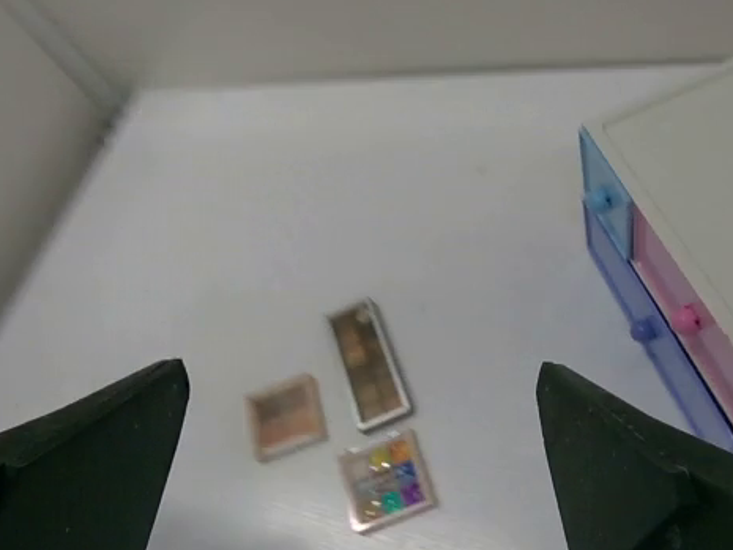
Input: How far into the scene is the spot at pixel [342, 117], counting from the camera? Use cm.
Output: 77.4cm
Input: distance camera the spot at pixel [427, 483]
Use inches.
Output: 19.9in
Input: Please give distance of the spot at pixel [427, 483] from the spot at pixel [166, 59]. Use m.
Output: 0.707m
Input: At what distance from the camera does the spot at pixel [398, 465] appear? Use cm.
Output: 51.9cm
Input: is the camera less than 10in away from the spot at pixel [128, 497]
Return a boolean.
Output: true
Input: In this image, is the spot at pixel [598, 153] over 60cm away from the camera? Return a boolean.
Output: false
